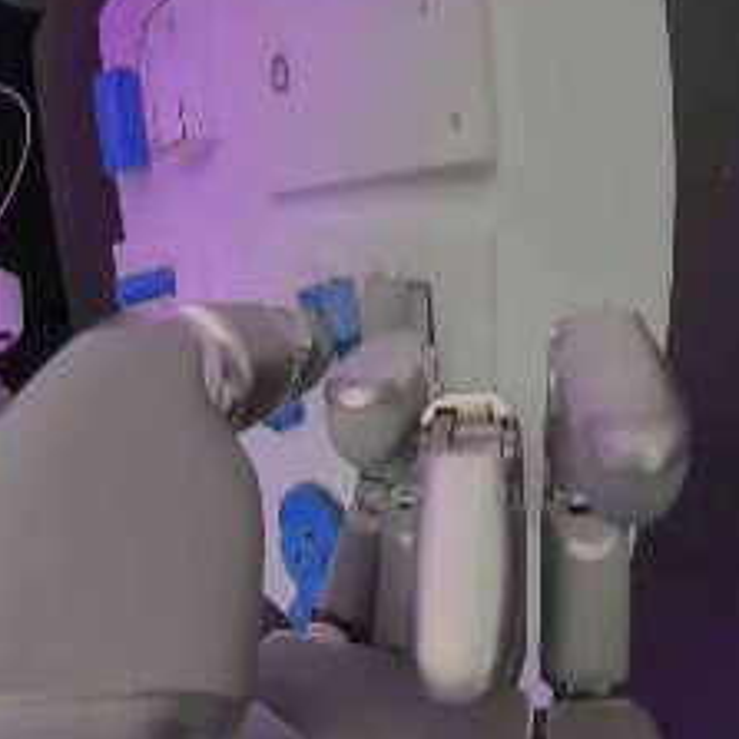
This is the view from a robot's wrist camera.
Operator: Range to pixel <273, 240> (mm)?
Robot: 203 mm from the camera.
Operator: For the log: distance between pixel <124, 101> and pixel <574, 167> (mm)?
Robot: It comes to 274 mm.
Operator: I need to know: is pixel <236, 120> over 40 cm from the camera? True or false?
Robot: False.
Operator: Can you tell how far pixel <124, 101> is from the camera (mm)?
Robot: Its depth is about 249 mm.
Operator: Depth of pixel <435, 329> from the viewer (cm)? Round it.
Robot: Looks like 15 cm.
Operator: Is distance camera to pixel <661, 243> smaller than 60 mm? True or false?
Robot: False.
